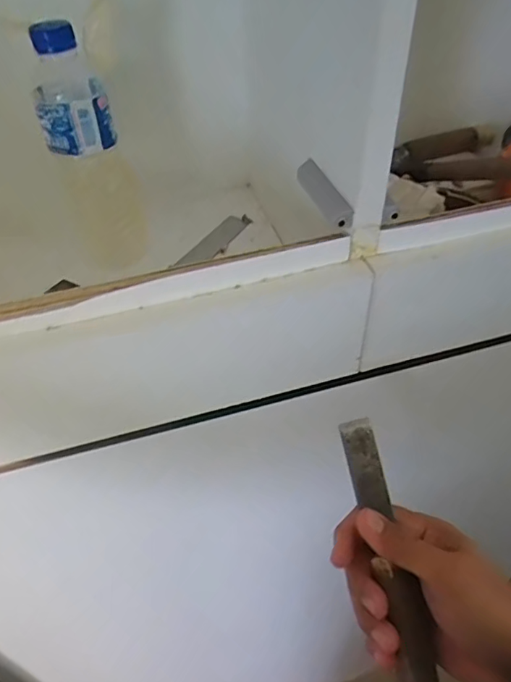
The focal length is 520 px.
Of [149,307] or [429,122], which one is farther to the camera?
[429,122]

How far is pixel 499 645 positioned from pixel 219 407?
0.242 meters

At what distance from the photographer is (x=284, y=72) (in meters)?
0.450

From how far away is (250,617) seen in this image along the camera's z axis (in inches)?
33.99

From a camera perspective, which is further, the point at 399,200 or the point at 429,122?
the point at 429,122

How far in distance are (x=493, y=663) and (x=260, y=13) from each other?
1.708ft

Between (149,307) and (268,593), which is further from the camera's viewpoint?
(268,593)

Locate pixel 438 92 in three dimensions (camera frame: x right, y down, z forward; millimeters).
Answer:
(278, -378, 790)

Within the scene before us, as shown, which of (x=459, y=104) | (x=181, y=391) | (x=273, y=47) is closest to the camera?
(x=181, y=391)

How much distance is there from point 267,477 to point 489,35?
1.886 ft

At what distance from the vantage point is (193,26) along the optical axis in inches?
20.95

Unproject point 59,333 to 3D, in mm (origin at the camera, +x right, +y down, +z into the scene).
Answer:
(-128, -5, 339)

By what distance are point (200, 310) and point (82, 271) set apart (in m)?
0.214

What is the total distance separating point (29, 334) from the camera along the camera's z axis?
1.091ft

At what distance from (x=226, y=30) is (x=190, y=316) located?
0.319 meters

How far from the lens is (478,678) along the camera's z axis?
33.5 centimetres

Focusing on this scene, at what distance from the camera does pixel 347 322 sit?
0.407 m

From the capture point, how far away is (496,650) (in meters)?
0.322

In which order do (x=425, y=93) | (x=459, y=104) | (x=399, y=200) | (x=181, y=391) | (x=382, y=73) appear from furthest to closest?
1. (x=425, y=93)
2. (x=459, y=104)
3. (x=399, y=200)
4. (x=181, y=391)
5. (x=382, y=73)

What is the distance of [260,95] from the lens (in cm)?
50.4

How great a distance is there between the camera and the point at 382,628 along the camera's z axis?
33.6cm

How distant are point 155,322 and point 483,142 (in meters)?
0.522

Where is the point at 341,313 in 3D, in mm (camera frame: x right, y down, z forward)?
(67, -21, 403)
